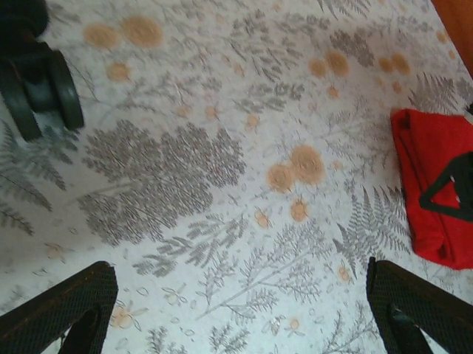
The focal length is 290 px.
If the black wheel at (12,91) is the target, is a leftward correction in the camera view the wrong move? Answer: No
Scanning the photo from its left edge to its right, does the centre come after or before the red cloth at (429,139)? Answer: Before
